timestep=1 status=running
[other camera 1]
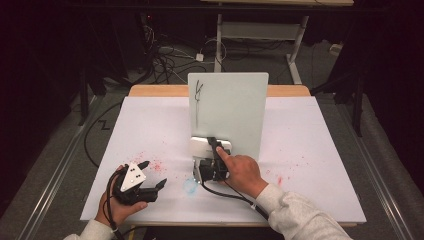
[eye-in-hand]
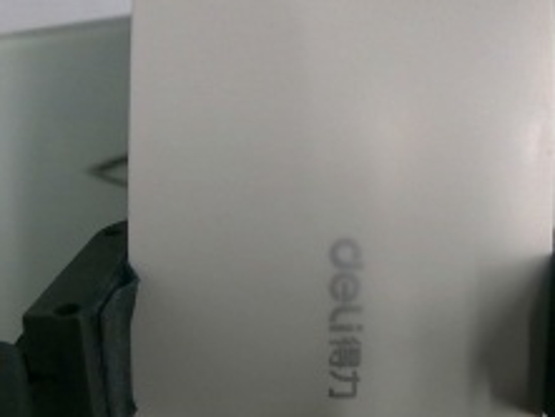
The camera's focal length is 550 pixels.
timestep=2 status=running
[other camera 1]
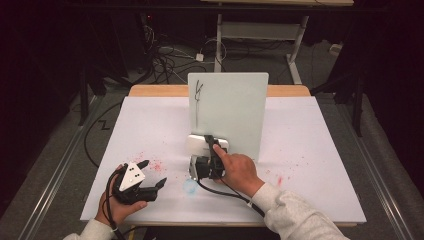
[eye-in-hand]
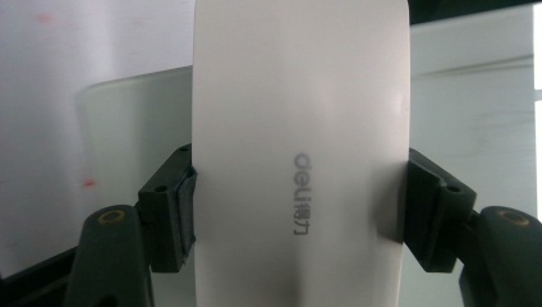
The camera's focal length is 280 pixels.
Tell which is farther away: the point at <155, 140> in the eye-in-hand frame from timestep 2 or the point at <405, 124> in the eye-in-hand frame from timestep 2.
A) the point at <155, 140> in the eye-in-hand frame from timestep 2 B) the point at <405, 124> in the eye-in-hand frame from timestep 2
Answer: A
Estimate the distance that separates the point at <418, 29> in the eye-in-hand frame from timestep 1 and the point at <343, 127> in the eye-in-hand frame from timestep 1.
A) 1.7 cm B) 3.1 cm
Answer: A
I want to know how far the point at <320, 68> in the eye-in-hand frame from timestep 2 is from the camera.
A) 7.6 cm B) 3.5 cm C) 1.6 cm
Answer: A
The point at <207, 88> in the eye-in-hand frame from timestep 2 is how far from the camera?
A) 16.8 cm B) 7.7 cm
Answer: B
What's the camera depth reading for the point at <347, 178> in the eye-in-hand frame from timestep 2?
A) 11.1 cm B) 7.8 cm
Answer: B
